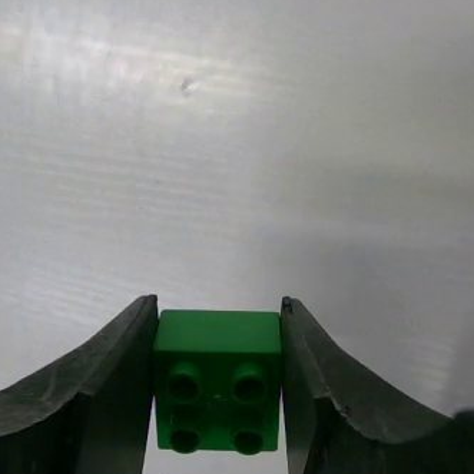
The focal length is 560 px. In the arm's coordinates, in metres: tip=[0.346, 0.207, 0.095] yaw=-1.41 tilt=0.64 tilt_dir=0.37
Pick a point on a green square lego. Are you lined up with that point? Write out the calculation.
Green square lego: pixel (216, 381)
Spot straight below the gripper: (218, 311)
Offset right in the picture: about 0.004 m
Offset up in the picture: about -0.009 m
Picture right, in the arm's axes = (cos(yaw), sin(yaw)) = (cos(-1.41), sin(-1.41)) = (0.160, -0.987)
Picture up, in the arm's axes = (-sin(yaw), cos(yaw)) = (0.987, 0.160)
Move = offset right * picture right + offset up * picture up = 0.004 * (0.160, -0.987) + (-0.009) * (0.987, 0.160) = (-0.008, -0.005) m
New position = tip + move = (0.346, 0.207) + (-0.008, -0.005) = (0.338, 0.202) m
Length of the move = sqrt((-0.008)^2 + (-0.005)^2) = 0.009 m
Lined up (within 0.02 m)? 0.009 < 0.02, so yes
